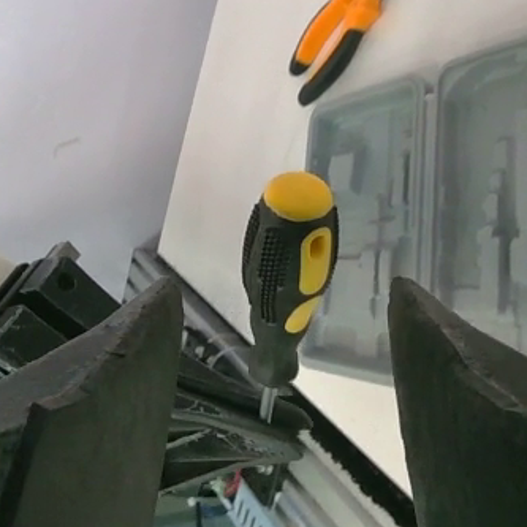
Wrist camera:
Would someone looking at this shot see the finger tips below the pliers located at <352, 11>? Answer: yes
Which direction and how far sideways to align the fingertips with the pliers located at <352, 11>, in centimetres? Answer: 5.0 cm right
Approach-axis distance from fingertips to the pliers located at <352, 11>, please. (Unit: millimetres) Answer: 331 mm
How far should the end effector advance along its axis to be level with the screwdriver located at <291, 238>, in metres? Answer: 0.014 m
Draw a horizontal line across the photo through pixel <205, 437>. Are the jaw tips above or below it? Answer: above
